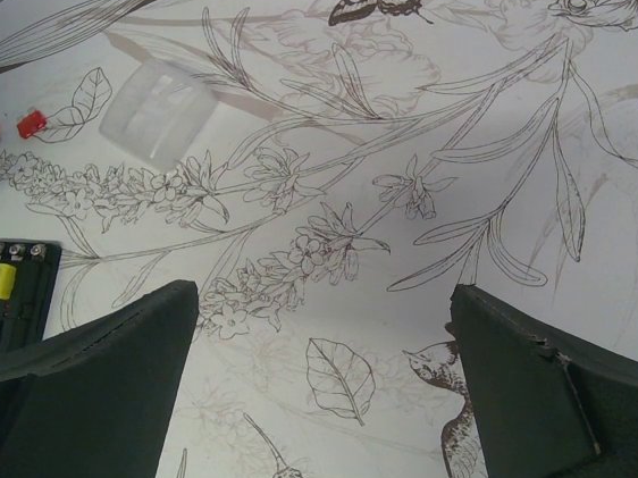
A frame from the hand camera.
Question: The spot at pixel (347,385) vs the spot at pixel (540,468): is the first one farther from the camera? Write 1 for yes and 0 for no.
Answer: 1

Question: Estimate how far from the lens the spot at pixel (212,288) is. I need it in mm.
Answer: 258 millimeters.

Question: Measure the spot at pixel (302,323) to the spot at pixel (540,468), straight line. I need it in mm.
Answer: 166 millimeters.

